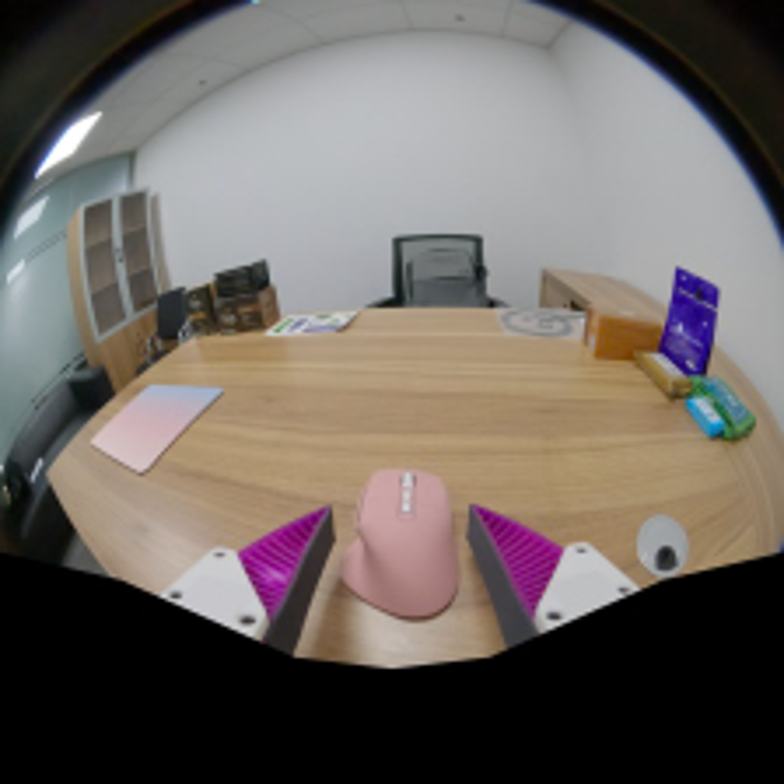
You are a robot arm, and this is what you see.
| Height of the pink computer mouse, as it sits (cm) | 4 |
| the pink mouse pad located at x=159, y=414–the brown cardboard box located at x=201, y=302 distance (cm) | 44 |
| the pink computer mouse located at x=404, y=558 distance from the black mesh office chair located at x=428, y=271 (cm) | 123 |
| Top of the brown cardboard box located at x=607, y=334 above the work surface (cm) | 7 |
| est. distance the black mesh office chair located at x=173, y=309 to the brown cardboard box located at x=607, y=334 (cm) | 250 |
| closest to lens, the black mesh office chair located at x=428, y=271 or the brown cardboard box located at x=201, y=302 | brown cardboard box |
